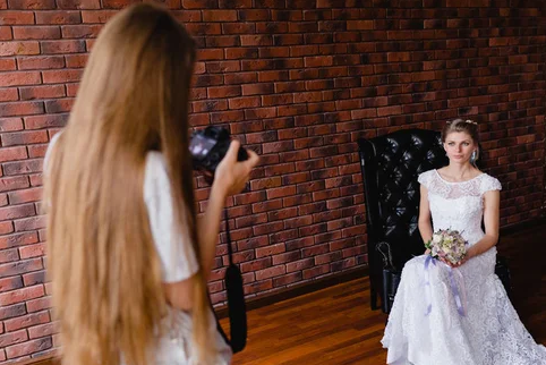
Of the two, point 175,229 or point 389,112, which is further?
point 389,112

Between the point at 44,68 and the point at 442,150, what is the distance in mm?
2479

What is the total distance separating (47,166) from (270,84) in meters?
2.96

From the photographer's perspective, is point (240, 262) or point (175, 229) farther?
point (240, 262)

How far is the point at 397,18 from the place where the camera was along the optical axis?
184 inches

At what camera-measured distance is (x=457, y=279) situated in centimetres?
315

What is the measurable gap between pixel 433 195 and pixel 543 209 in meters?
2.82

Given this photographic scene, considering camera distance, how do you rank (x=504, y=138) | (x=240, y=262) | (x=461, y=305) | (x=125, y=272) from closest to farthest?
1. (x=125, y=272)
2. (x=461, y=305)
3. (x=240, y=262)
4. (x=504, y=138)

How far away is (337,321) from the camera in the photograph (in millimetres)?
3912

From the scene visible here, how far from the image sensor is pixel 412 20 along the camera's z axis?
15.6 feet

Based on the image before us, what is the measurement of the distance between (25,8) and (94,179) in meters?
2.55

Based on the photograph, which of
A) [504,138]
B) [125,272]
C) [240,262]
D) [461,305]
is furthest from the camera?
[504,138]

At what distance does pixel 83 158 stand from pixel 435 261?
2396 millimetres

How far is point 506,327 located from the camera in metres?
3.30

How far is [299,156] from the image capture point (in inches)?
171

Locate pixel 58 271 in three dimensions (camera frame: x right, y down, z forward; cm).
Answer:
(-41, 17, 118)

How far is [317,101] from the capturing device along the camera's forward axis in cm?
436

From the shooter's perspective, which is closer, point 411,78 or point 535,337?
point 535,337

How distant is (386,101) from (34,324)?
2.87 metres

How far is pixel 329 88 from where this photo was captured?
14.4 ft

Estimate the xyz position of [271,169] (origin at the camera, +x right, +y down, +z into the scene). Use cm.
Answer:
(-1, -9, 423)

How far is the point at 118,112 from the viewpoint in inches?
43.4

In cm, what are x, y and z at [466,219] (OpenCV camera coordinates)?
(105, 20, 341)
